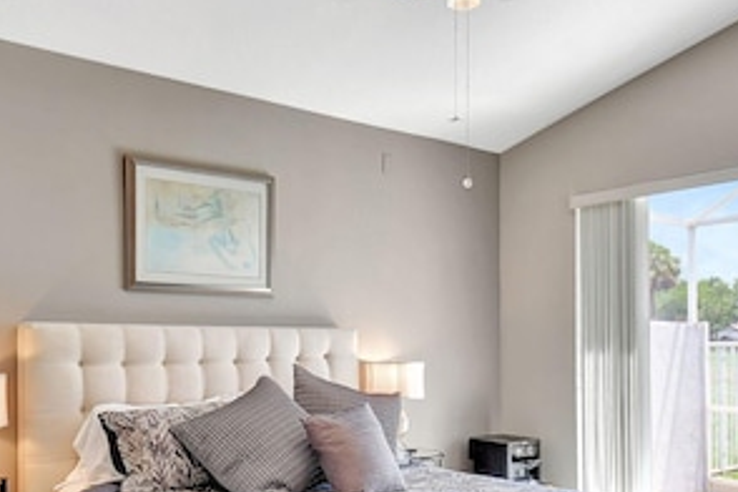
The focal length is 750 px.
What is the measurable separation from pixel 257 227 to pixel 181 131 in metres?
0.70

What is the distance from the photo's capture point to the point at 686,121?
5001mm

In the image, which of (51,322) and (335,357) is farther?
(335,357)

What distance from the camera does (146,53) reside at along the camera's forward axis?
12.8ft

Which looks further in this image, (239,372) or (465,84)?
(465,84)

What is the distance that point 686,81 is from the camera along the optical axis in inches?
198

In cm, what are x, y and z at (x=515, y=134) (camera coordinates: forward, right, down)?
(579, 100, -77)

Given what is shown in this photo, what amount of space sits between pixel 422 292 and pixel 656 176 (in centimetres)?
159

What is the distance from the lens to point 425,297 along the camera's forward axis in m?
5.42

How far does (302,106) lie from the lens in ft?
15.6

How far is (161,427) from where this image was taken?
10.5ft

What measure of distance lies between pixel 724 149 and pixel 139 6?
3383 mm

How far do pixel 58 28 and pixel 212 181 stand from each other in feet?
3.68

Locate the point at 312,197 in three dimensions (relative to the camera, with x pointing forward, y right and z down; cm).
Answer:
(481, -38, -29)

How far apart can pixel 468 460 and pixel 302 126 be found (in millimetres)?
2666

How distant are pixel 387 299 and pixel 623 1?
2152 millimetres

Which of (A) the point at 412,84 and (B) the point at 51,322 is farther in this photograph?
(A) the point at 412,84

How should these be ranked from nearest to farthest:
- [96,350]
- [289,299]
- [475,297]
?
1. [96,350]
2. [289,299]
3. [475,297]

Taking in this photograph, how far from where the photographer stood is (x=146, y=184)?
3.97m

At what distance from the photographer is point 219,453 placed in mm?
3063

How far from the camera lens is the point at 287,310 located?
4581 mm

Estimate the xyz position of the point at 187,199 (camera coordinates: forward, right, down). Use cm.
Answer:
(413, -102, -25)

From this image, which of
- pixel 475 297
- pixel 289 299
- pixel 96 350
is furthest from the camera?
pixel 475 297
